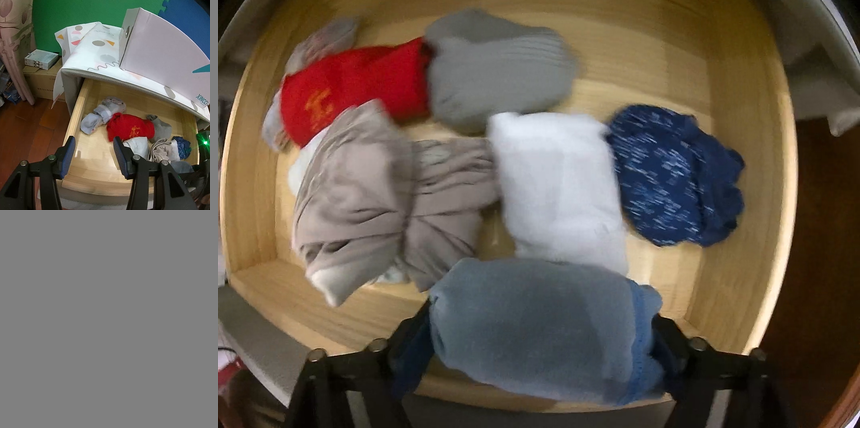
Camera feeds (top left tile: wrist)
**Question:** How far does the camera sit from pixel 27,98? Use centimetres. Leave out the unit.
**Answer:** 45.7

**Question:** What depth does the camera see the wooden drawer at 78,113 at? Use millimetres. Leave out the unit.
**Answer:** 178

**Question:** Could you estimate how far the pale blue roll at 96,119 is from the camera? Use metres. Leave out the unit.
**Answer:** 0.222

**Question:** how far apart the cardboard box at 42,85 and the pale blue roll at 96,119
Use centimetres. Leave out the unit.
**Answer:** 44.1

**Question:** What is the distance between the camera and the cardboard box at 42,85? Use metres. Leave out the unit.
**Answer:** 0.476

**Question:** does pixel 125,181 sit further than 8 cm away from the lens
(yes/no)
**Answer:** Yes

